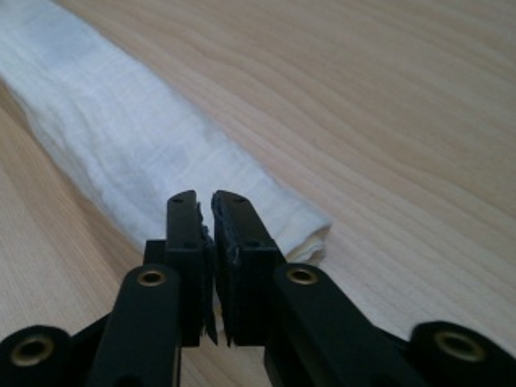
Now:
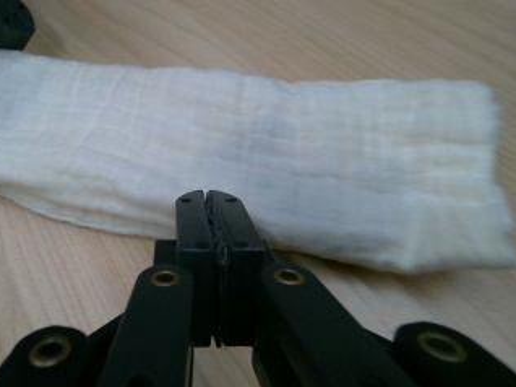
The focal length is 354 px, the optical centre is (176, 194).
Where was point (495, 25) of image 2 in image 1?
out of view
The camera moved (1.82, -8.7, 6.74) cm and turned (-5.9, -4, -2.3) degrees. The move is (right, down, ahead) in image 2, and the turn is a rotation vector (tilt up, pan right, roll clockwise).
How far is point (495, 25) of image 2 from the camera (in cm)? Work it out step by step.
Same point in image 1: out of view, so can't triangulate
Depth ≈ 16.1 cm
